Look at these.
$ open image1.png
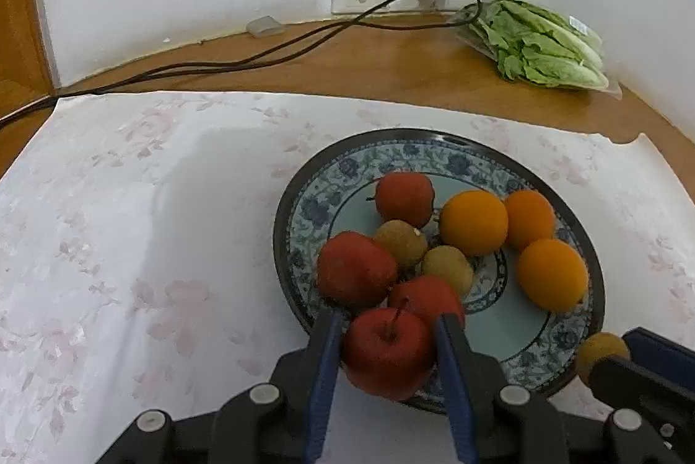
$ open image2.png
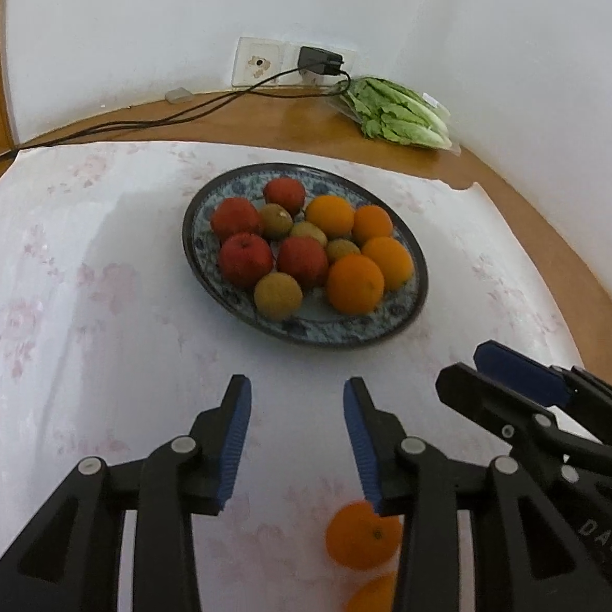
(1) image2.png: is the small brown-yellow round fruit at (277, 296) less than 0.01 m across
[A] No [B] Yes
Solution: A
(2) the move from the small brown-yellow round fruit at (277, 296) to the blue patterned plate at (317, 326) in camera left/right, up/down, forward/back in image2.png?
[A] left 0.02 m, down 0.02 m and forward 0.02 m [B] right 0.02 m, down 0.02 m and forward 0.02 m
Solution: B
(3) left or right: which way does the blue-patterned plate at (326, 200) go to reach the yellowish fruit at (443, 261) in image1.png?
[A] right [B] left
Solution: A
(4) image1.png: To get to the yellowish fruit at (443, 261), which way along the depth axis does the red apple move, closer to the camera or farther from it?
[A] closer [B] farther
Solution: B
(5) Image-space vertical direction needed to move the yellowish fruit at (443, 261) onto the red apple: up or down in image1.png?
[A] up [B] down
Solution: B
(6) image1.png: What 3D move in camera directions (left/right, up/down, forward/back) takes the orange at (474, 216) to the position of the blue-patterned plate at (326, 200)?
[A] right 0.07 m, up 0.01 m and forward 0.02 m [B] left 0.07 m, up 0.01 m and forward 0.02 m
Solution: B
